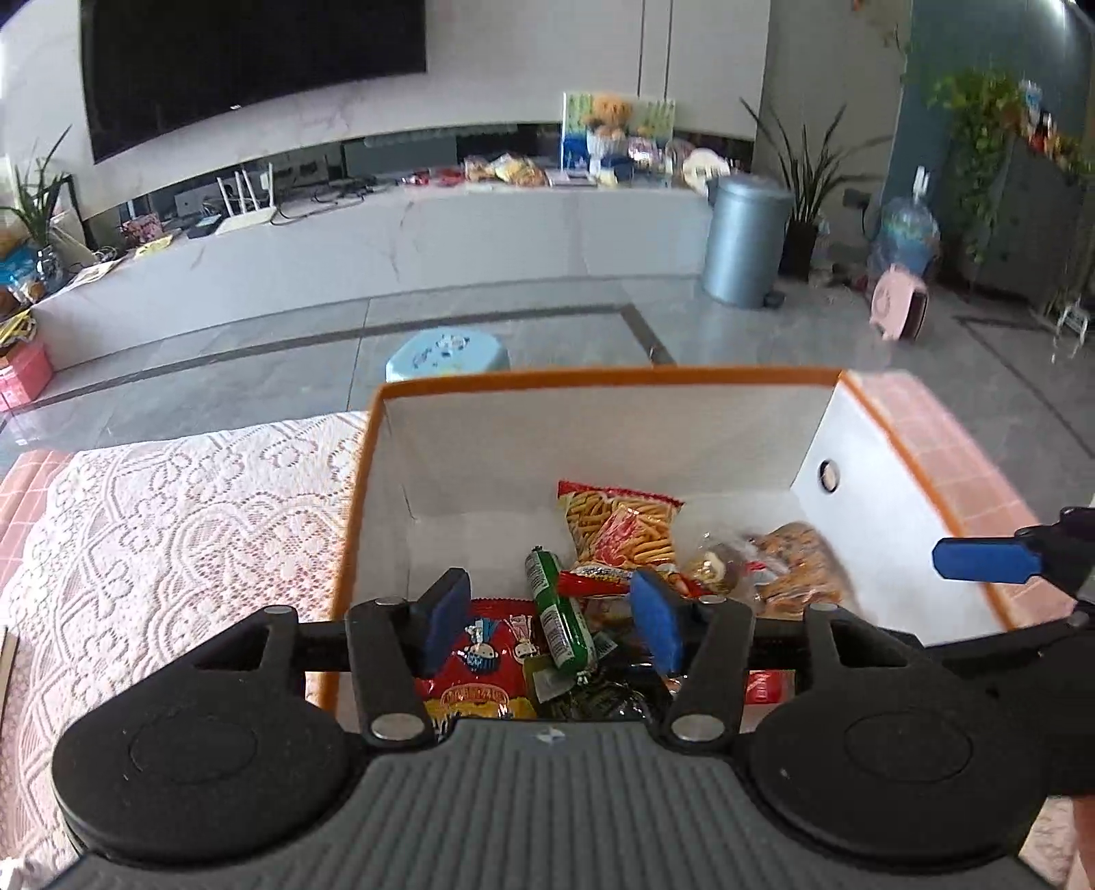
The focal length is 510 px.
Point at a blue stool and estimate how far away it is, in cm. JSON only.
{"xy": [449, 353], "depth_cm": 97.8}
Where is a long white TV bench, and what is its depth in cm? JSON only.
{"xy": [411, 233], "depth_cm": 136.9}
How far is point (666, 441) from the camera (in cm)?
31.9
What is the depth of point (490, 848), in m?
0.041
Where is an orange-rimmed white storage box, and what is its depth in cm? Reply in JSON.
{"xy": [603, 374], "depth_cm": 27.7}
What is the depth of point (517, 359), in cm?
124.3
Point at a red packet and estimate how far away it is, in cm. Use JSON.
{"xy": [486, 658], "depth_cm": 24.3}
